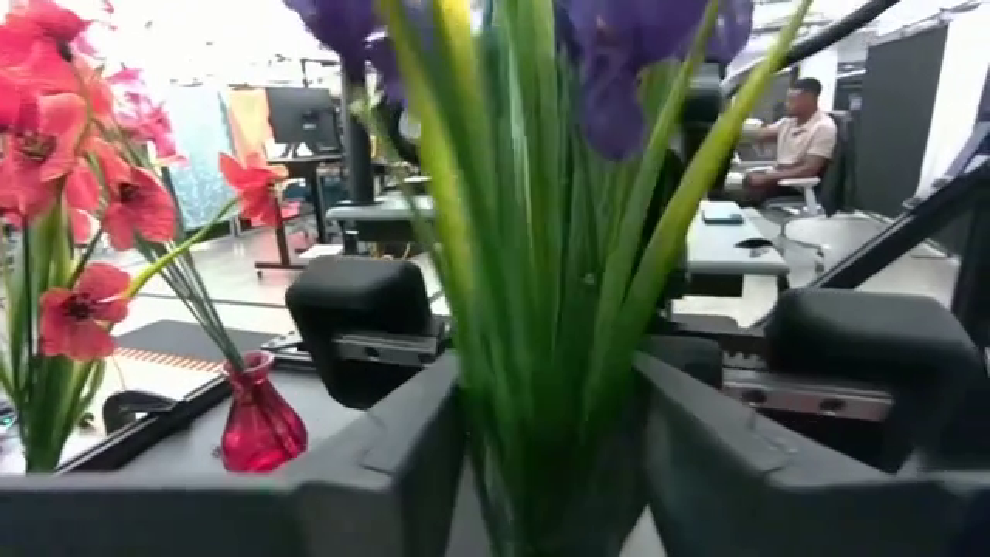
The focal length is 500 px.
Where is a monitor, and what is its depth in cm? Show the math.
Pixel: (300, 105)
Edge pixels: (303, 88), (303, 143)
Size in pixels = 143 − 88 = 55 px
Real size ≈ 41.4 cm
Distance = focal length × real size / size in pixels = 500 × 41.4 / 55 = 376.4 cm
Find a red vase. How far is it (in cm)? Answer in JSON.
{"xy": [266, 438], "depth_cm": 41.0}
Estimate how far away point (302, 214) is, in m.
4.506
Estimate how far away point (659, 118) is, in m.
0.085
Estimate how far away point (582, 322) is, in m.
0.091
